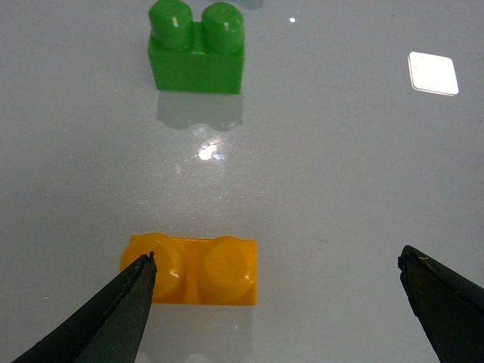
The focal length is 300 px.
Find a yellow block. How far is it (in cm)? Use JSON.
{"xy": [193, 269], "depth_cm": 13.4}
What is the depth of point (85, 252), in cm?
18.4
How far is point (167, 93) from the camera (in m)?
0.232
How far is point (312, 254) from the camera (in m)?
0.196
